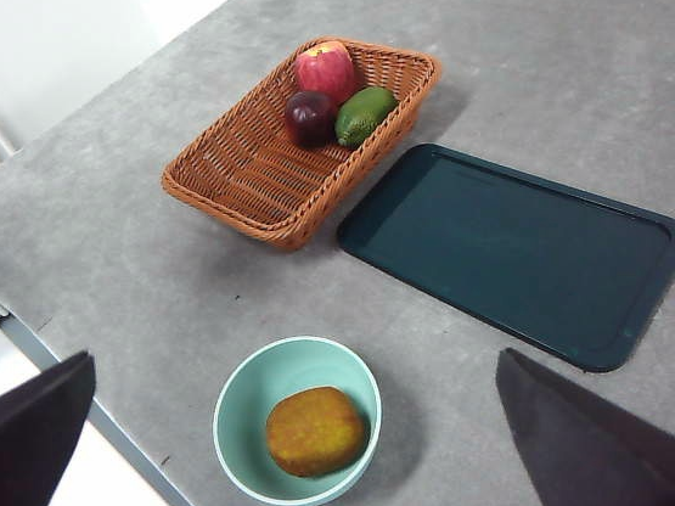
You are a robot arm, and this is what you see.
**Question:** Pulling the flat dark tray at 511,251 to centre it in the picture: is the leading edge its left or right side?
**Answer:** left

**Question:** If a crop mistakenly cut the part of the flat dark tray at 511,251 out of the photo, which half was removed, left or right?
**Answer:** right

